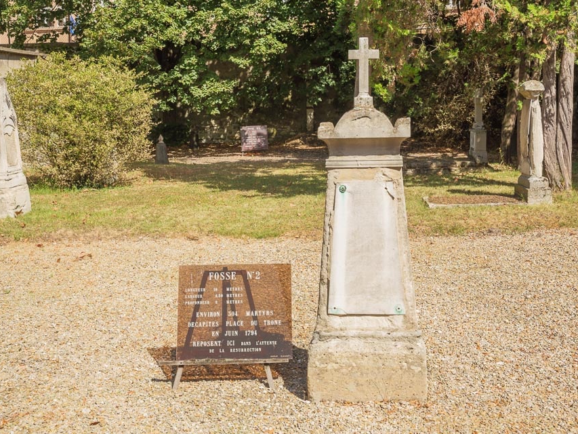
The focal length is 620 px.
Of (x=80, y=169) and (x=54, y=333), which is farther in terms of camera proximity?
(x=80, y=169)

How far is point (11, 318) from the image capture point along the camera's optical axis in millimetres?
6095

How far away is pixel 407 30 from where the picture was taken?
1195 cm

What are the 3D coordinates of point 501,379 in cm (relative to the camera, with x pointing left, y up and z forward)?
(-154, -117, 445)

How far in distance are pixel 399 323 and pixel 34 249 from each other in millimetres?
6526

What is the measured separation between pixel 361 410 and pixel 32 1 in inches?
796

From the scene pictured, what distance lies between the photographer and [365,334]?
4.14 metres

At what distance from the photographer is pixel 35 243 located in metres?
9.31

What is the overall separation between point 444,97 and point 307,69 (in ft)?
20.9

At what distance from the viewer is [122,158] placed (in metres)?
14.3

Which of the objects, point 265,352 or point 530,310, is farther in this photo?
point 530,310

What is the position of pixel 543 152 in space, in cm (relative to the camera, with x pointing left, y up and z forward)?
(-473, 120, 1139)

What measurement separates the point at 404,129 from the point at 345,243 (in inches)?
33.2

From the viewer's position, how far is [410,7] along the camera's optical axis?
1200cm

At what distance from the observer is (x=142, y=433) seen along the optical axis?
3.84 m

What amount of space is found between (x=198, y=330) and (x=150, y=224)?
583cm

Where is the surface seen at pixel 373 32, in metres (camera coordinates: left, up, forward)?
(-1.72, 3.79, 12.62)

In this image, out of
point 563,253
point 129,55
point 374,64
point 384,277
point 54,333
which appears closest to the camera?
point 384,277

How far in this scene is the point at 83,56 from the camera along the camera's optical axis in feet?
66.5

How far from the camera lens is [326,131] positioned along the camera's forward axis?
4005 millimetres

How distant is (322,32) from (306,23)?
870 millimetres

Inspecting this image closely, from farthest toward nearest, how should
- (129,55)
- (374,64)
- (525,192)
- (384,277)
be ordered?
1. (129,55)
2. (374,64)
3. (525,192)
4. (384,277)
